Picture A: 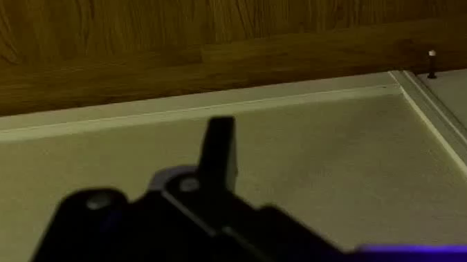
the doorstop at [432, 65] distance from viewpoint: 1.341 meters
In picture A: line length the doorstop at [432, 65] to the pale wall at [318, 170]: 0.562 meters
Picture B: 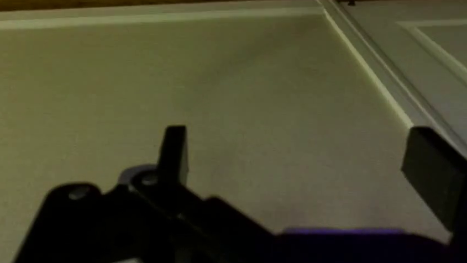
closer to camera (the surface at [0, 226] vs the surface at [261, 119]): the surface at [0, 226]
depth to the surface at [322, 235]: 0.096 meters
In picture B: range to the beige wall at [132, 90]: 0.856 meters
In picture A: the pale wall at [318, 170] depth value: 1.009 meters
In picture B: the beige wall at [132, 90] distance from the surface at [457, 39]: 0.833 meters
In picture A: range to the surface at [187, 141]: 1.187 meters
